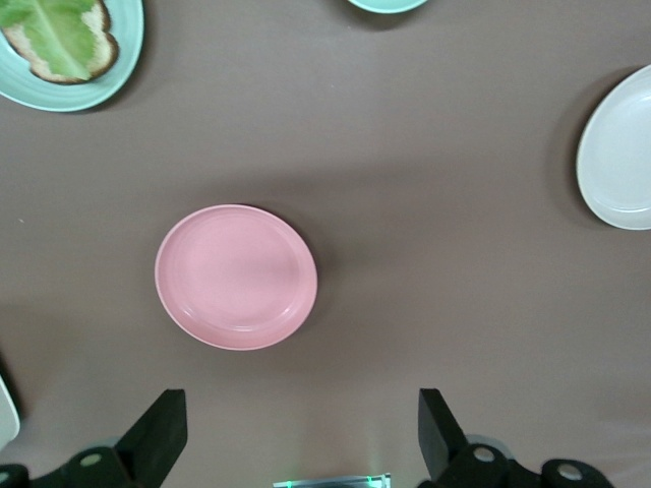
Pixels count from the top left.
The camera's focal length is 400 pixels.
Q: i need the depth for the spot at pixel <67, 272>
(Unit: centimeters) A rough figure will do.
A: 50 cm
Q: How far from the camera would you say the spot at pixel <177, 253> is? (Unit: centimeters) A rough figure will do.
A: 49 cm
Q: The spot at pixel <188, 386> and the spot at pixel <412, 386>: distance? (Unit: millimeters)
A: 326 mm
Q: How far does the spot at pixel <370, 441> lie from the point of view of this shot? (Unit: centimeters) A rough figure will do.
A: 62 cm
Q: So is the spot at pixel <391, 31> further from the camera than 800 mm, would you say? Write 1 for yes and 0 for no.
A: 0
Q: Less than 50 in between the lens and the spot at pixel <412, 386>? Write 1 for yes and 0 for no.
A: 1
